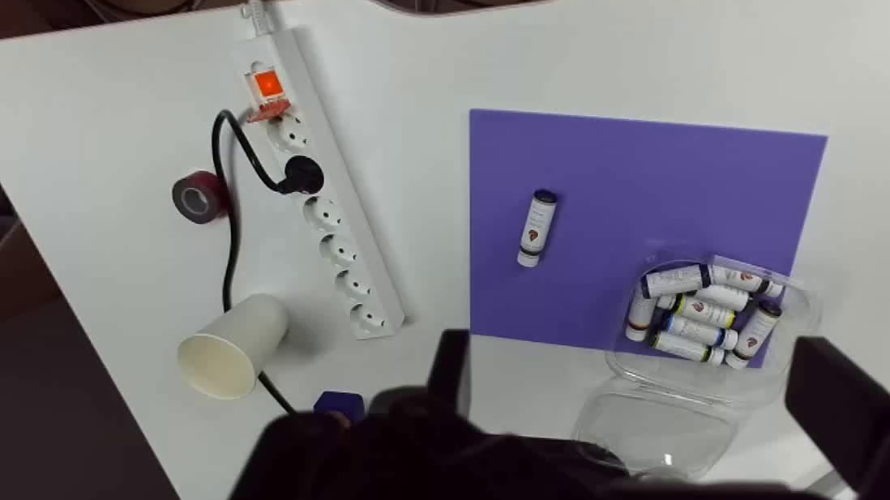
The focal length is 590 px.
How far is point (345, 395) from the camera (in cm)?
76.0
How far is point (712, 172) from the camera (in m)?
0.559
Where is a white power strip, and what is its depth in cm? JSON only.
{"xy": [268, 57], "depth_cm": 53.3}
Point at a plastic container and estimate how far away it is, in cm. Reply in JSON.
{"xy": [665, 414], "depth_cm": 69.9}
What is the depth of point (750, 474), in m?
0.734
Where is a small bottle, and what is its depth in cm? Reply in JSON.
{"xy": [668, 343], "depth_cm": 62.9}
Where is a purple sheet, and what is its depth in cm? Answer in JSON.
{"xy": [675, 191], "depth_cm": 57.3}
